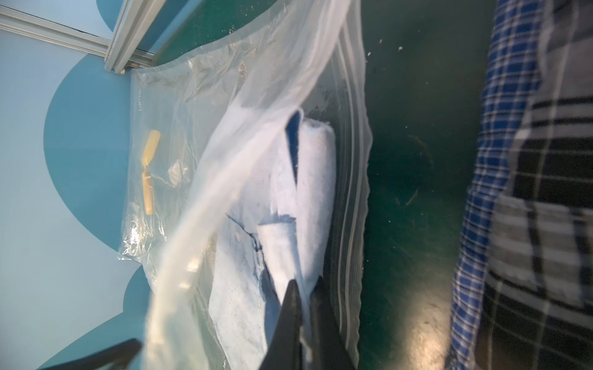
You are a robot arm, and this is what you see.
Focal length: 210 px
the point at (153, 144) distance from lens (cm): 49.9
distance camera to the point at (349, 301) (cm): 15.7
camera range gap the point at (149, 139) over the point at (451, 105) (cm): 39.9
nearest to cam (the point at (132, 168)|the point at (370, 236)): point at (370, 236)
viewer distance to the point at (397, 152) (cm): 13.3
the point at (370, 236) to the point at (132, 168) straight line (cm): 67.1
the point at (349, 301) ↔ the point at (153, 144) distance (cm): 53.9
